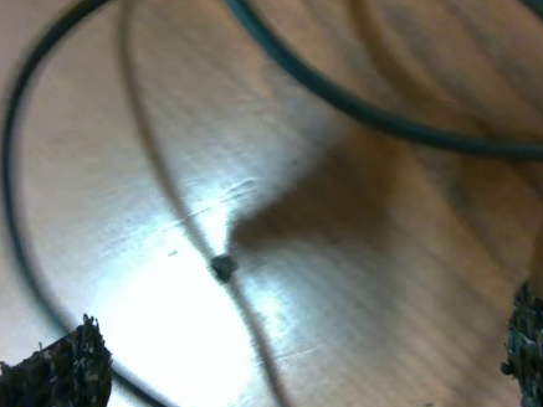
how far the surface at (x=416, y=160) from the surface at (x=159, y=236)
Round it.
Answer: around 8 centimetres
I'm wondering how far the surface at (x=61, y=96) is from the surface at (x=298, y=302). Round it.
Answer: around 10 centimetres
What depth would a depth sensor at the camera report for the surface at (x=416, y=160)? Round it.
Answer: around 10 centimetres
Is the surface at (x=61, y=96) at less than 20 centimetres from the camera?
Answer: yep
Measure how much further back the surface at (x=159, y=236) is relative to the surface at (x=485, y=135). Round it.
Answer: around 4 centimetres
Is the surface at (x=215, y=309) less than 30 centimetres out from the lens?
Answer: yep
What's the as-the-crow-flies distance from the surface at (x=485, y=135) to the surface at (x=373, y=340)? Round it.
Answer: around 7 centimetres
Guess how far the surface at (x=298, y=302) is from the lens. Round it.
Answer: around 12 centimetres
